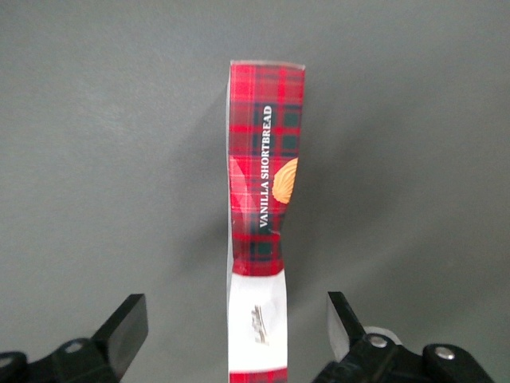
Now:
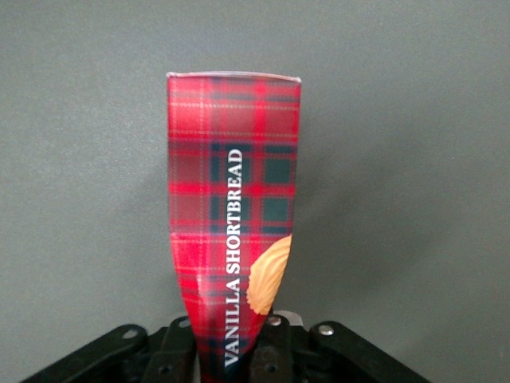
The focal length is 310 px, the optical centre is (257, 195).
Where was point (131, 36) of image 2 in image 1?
[177, 28]
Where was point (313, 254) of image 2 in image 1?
[312, 190]
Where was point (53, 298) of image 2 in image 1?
[125, 224]
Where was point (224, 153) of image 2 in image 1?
[261, 109]
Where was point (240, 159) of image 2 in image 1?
[270, 112]
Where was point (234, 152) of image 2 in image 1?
[267, 108]
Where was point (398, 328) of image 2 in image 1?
[375, 245]
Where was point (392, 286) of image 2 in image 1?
[370, 214]
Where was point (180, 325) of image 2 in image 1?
on the gripper
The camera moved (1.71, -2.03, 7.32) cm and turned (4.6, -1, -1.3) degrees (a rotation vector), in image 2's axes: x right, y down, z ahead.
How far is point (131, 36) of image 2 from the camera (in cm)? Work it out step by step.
Same point in image 1: (177, 28)
Lens distortion: small
With the camera's turn undone = (177, 28) rotated by (-4.6, 1, 1.3) degrees = (189, 58)
Shift in x = 189 - 131 = 58 px
Pixels from centre = 189 - 257 = -68 px
Depth = (focal length * move right - pixels from centre * move ahead) / shift = (310 * 1.71 - (-68) * 7.32) / 58 = (530.1 - (-497.76)) / 58 = 1027.86 / 58 = 17.7 cm
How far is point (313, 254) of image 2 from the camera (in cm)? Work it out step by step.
Same point in image 1: (312, 190)
Lens distortion: small
With the camera's turn undone = (312, 190) rotated by (-4.6, 1, 1.3) degrees = (318, 216)
Shift in y = 216 - 254 = -38 px
Pixels from centre = 216 - 195 = 21 px
Depth = (focal length * move down - pixels from centre * move ahead) / shift = (310 * (-2.03) - 21 * 7.32) / (-38) = (-629.3 - 153.72) / (-38) = -783.02 / (-38) = 20.6 cm
